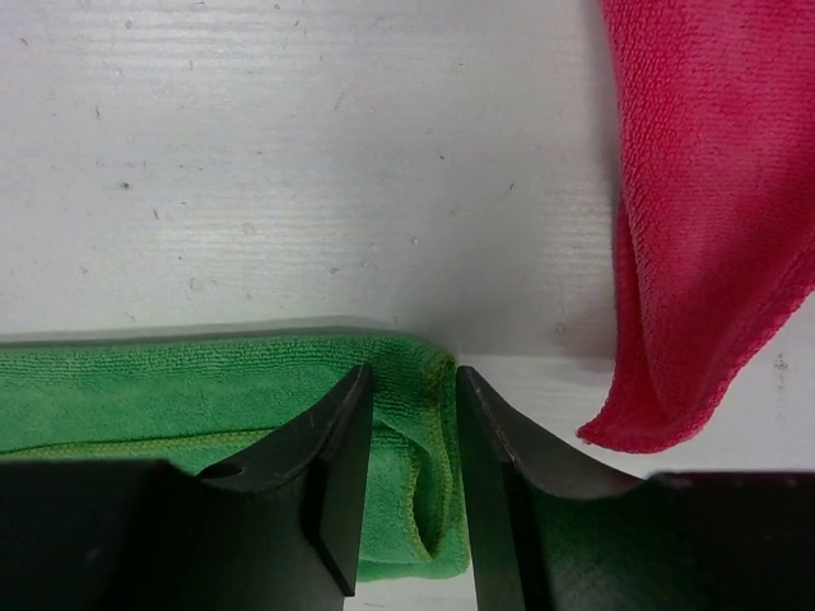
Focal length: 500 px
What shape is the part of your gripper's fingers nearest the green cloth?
The fingers taper to narrow, blunt tips.
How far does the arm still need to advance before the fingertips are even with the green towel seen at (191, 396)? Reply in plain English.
The axial distance from the jaws to the green towel seen at (191, 396) is 0.8 centimetres.
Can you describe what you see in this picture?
My two black gripper fingers are positioned around the corner of a folded green cloth on a scuffed white surface, with a pinkish-red cloth lying off to the right.
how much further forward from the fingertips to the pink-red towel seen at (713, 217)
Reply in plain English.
Depth-wise, along the approach, the pink-red towel seen at (713, 217) lies in front of the fingers by 0.8 centimetres.
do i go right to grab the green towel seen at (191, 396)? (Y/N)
N
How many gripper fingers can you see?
There are two gripper fingers in view.
